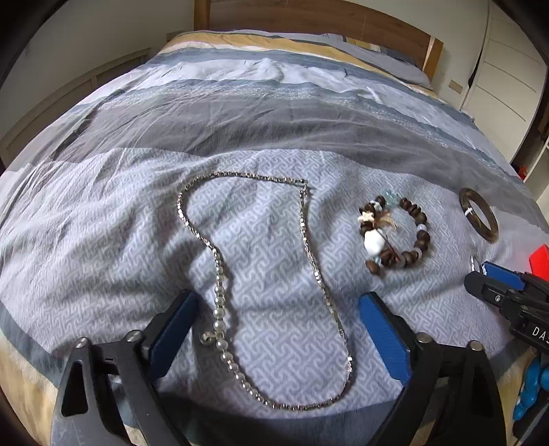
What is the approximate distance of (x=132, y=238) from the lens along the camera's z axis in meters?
0.104

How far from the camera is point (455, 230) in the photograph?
140mm

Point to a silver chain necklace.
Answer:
[219, 308]

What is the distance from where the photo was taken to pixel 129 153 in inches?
5.88

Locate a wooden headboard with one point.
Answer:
[326, 20]

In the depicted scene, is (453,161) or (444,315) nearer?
(444,315)

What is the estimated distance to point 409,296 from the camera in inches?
4.00

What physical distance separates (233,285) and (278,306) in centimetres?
2.4

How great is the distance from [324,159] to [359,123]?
0.119m

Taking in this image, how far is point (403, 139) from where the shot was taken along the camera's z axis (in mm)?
229

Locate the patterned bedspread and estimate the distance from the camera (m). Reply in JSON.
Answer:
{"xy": [102, 240], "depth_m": 0.099}

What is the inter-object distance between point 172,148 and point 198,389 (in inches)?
6.96

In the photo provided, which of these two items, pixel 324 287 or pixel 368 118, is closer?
pixel 324 287

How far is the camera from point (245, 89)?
0.880 ft

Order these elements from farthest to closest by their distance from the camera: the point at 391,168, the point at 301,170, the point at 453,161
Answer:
the point at 453,161
the point at 391,168
the point at 301,170

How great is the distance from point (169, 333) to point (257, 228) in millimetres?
72

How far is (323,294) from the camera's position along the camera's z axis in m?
0.100

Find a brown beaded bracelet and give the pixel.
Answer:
(394, 233)

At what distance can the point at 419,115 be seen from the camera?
14.36 inches

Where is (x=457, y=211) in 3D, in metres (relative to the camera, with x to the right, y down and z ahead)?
(0.182, -0.023, 0.158)

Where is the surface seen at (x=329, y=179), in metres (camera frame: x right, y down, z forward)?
(0.037, -0.040, 0.148)
